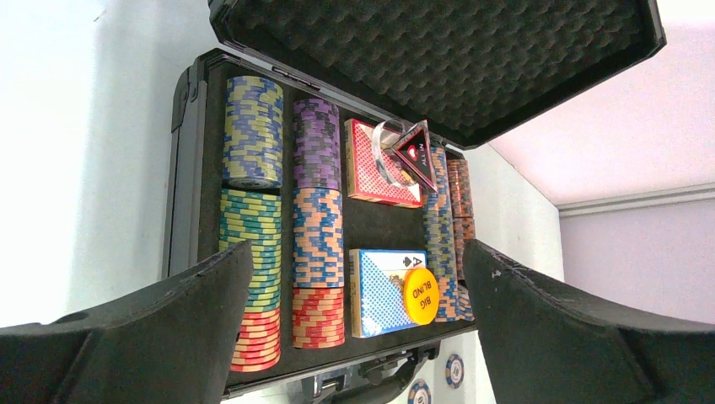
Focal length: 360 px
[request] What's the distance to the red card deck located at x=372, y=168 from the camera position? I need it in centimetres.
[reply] Estimated at 30.4 cm.
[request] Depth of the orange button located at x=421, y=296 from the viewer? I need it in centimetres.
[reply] The orange button located at x=421, y=296 sits about 31.5 cm away.
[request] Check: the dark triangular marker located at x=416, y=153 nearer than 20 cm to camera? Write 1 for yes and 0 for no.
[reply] 0
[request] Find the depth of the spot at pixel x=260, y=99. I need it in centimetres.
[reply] Depth: 22.6 cm.
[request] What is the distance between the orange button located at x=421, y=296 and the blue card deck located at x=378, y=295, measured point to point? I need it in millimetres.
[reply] ~54 mm
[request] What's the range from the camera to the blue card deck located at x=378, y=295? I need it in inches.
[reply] Roughly 11.0 in from the viewpoint.
